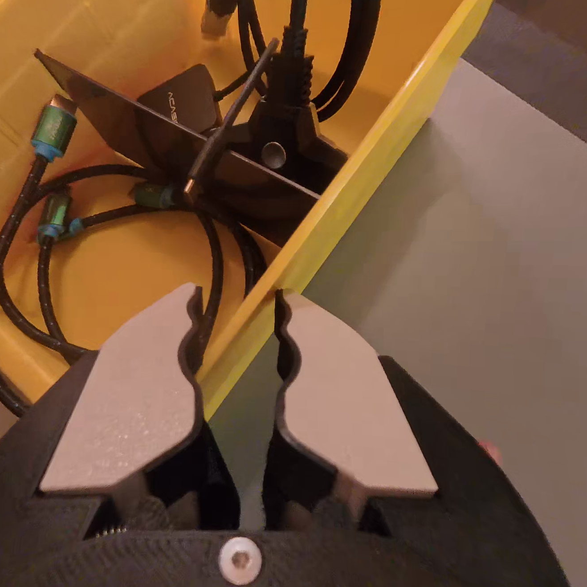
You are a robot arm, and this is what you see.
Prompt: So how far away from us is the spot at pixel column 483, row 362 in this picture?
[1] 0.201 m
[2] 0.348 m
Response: [1]

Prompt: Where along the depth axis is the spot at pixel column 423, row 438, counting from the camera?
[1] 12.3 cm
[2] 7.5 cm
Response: [2]

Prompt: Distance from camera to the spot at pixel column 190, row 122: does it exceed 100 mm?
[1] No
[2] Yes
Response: [2]

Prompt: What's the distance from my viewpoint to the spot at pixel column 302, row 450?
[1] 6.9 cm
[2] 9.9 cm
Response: [1]

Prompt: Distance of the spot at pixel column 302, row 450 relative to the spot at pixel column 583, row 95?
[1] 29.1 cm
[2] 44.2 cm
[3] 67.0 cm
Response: [1]

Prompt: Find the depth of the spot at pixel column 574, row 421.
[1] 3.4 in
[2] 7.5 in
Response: [2]

